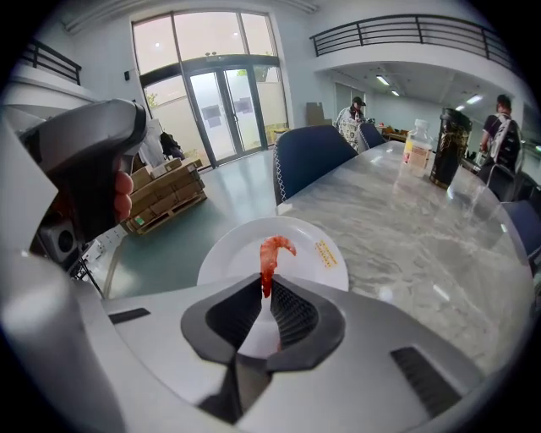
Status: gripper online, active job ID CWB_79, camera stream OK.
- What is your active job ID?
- My active job ID is CWB_79.
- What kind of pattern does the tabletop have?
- Grey marble-like veining.
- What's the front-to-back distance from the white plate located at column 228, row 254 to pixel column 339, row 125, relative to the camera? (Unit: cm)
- 192 cm
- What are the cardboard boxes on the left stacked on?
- A wooden pallet.
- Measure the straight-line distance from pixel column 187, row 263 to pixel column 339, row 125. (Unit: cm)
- 332 cm
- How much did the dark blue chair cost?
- Can't tell from the photo.
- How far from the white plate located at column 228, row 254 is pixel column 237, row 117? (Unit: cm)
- 365 cm
